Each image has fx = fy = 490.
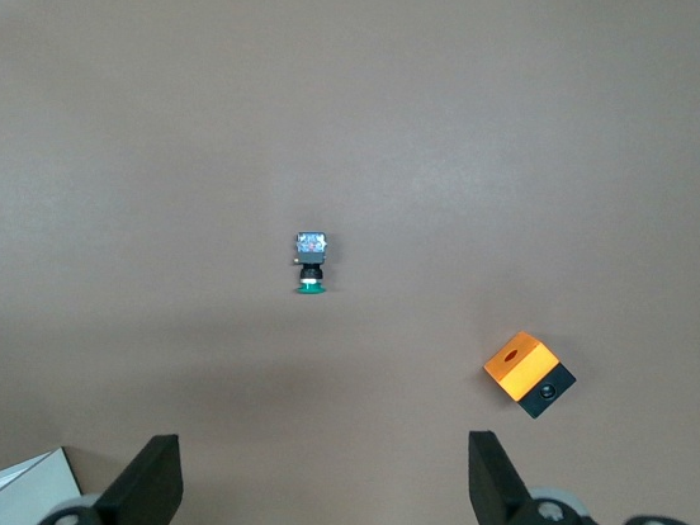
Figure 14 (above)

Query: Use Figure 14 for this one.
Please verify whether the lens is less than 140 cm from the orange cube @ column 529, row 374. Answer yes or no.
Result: yes
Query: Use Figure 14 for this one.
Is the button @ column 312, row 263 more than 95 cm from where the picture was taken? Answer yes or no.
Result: no
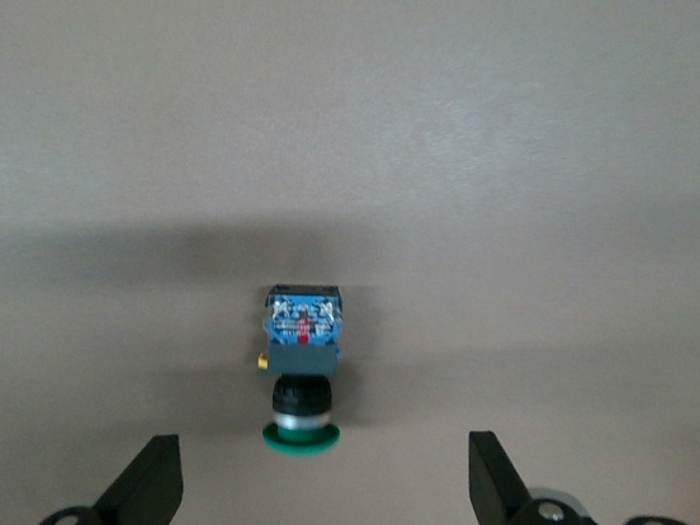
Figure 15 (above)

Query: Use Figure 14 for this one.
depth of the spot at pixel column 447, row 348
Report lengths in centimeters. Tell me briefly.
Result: 65.5 cm or so.
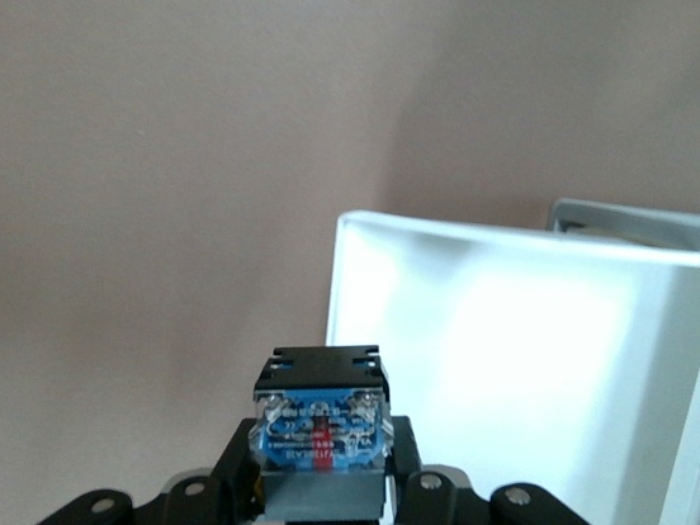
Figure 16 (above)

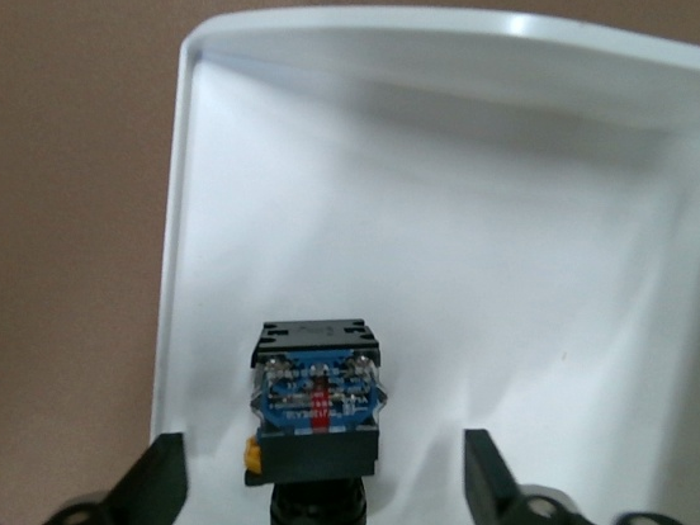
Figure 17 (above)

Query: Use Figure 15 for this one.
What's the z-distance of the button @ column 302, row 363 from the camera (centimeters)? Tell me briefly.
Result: 22.1 cm or so.
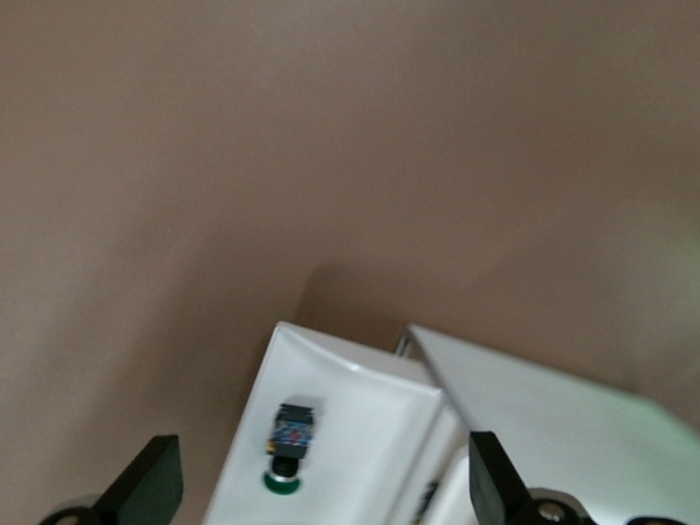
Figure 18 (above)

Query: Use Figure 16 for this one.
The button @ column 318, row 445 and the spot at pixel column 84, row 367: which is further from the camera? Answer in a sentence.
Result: That's the spot at pixel column 84, row 367.
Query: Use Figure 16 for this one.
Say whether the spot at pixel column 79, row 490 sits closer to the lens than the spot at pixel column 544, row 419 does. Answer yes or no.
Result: no
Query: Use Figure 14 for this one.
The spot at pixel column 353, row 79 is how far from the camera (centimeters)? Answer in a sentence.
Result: It's roughly 63.1 cm from the lens.
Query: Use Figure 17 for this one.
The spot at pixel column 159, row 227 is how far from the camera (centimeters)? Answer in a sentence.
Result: That's 21.9 cm.
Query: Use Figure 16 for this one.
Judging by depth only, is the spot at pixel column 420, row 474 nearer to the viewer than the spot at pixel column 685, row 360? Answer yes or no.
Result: yes
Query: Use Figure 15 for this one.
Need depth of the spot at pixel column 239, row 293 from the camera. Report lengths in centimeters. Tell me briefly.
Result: Estimated at 24.4 cm.
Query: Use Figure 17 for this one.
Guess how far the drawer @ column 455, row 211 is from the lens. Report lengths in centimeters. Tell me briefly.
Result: Depth: 16.3 cm.
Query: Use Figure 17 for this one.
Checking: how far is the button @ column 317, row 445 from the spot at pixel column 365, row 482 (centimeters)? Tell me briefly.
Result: 5.3 cm or so.
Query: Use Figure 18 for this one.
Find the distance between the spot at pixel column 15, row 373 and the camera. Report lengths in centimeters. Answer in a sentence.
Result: Its depth is about 50.9 cm.
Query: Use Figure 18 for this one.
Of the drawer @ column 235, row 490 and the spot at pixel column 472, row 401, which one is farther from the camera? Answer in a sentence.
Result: That would be the drawer @ column 235, row 490.
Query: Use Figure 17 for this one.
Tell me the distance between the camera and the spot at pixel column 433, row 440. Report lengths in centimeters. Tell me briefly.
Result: Somewhere near 17.5 cm.
